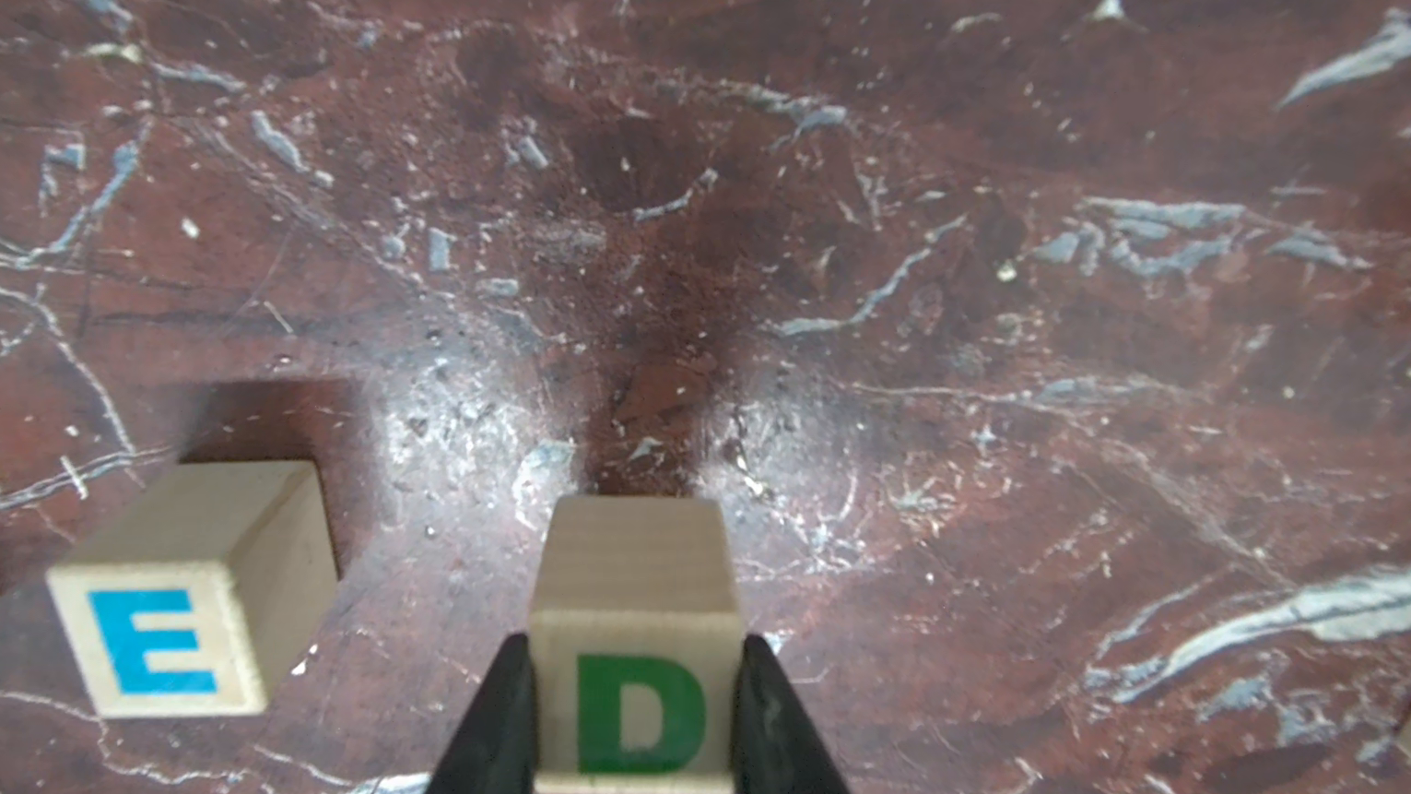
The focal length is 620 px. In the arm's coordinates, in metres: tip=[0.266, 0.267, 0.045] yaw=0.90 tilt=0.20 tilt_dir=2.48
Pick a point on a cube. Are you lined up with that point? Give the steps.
Cube: pixel (638, 630)
Where the gripper would land: (637, 665)
Gap right in the image ≈ 0.000 m
Gap up in the image ≈ 0.013 m
Image right, in the arm's axes = (cos(yaw), sin(yaw)) = (cos(0.90), sin(0.90)) = (0.622, 0.783)
Image up, in the arm's axes = (-sin(yaw), cos(yaw)) = (-0.783, 0.622)
Move = gap right × image right + gap up × image up = 0.000 × (0.622, 0.783) + 0.013 × (-0.783, 0.622) = (-0.010, 0.008) m
Goal = tip + move = (0.266, 0.267) + (-0.010, 0.008) = (0.256, 0.275) m
Distance to move = √((-0.010)² + 0.008²) = 0.013 m
Lined up (within 0.02 m)? 0.013 < 0.02, so yes
